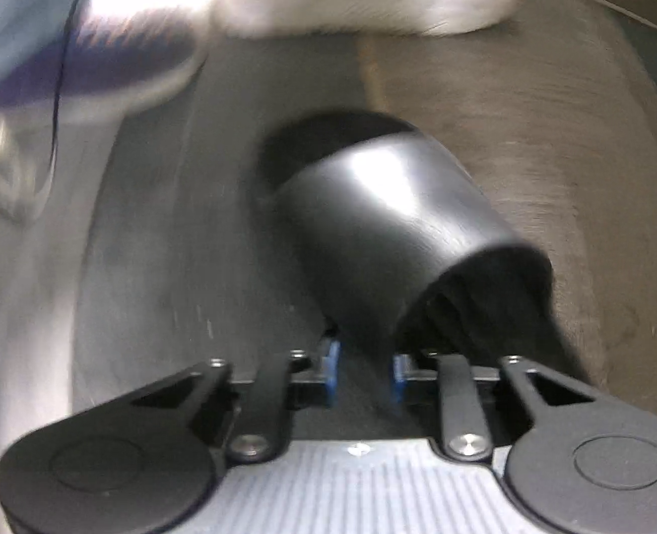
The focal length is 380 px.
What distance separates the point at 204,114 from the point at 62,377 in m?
0.237

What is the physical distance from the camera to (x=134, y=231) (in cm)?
25.4

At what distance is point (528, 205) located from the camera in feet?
0.800

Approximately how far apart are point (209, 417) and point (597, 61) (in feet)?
1.565

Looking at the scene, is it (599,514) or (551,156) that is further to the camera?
(551,156)

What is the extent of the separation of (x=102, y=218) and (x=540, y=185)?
1.119 ft

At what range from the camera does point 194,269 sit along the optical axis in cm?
24.2

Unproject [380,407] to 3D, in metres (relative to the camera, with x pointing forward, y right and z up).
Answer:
(0.208, 0.029, -0.082)

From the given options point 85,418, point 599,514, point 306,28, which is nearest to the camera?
point 599,514

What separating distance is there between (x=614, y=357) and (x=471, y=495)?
9.55 inches

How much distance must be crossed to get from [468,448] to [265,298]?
7.40 inches

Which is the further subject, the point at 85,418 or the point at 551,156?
the point at 551,156

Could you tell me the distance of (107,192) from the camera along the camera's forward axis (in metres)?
0.267

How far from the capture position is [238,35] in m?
0.319

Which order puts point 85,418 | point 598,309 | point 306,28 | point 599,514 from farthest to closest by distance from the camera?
point 306,28 > point 598,309 > point 85,418 > point 599,514

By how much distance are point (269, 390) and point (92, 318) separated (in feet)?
0.726

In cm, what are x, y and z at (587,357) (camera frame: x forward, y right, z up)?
(20.7, 17.4, -6.4)

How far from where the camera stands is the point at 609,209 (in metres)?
0.241

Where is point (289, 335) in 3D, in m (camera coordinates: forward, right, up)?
(0.225, -0.024, -0.041)

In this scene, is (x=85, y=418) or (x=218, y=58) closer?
(x=85, y=418)

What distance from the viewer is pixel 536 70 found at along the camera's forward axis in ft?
0.951

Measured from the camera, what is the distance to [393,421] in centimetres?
20.5

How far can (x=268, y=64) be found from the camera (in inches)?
11.81
